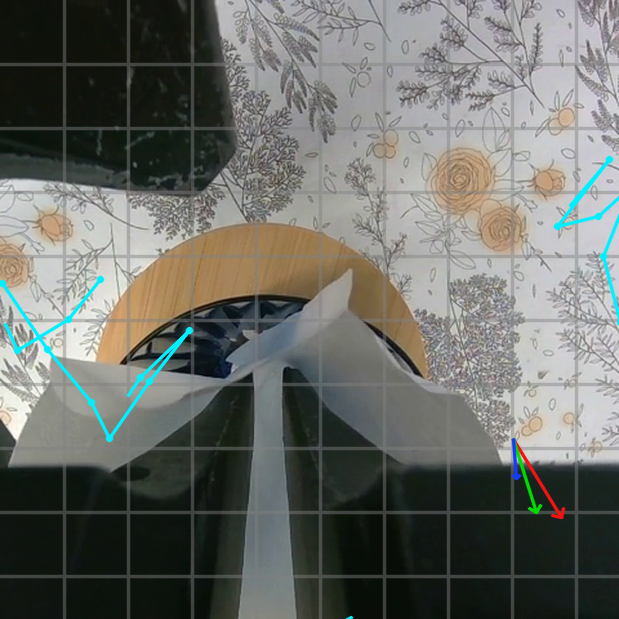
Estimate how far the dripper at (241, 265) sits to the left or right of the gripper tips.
0.3 in left
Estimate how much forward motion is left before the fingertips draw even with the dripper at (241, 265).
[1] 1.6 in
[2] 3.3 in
[1] 1.6 in
